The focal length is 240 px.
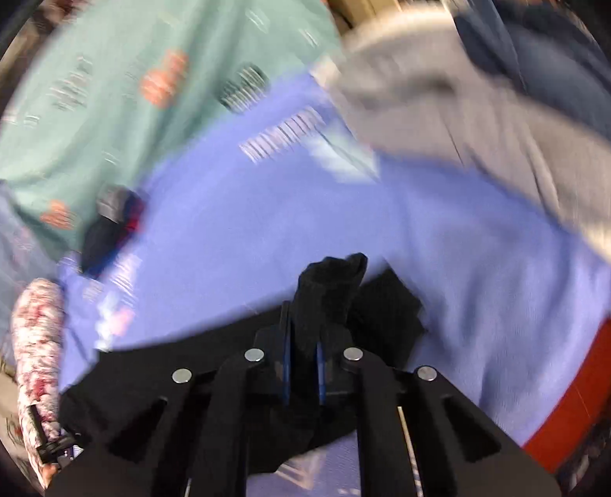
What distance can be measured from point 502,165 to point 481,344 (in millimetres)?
190

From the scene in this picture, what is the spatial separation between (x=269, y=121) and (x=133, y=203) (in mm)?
415

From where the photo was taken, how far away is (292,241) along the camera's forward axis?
0.296 meters

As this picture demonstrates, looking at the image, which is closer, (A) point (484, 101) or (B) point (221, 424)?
(B) point (221, 424)

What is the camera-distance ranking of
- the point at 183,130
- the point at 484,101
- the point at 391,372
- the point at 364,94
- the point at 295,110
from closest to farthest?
the point at 391,372 < the point at 484,101 < the point at 364,94 < the point at 295,110 < the point at 183,130

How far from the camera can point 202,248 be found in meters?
0.361

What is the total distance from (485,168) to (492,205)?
0.051m

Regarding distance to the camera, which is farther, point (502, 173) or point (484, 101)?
point (502, 173)

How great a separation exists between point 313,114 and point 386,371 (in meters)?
0.497

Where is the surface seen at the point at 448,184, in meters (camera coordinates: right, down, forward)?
(0.168, -0.075, 0.240)

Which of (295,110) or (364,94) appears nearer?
(364,94)

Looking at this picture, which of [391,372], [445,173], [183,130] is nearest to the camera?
[391,372]

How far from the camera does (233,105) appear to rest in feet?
1.923

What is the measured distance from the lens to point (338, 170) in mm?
342

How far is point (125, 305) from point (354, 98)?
0.588 metres

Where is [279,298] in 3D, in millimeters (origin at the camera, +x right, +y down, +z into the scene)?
(-28, 54, 256)

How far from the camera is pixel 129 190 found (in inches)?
20.63

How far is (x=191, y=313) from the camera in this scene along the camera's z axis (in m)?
0.298

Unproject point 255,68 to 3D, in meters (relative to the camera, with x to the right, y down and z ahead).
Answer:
(-0.142, -0.511, 0.530)

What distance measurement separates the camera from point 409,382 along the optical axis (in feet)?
0.223

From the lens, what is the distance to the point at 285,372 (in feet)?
0.242

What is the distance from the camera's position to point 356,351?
0.080 m

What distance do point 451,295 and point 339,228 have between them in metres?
0.147
